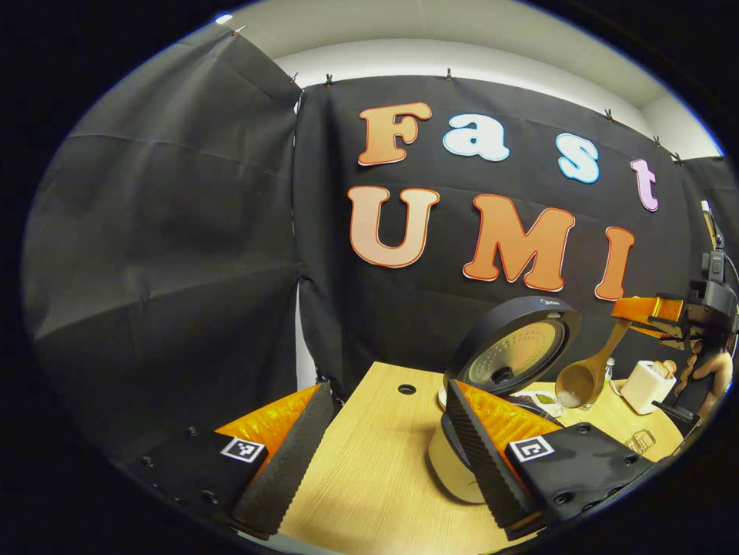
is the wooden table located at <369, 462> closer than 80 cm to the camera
yes
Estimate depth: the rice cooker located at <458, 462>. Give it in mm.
252 mm from the camera.
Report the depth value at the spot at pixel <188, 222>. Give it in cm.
Approximately 48.9 cm.
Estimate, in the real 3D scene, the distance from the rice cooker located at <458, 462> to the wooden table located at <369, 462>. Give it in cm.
I get 21.6 cm.
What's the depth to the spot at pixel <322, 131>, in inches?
Maybe 34.4 in.
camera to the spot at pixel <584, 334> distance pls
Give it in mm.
Roughly 635 mm.
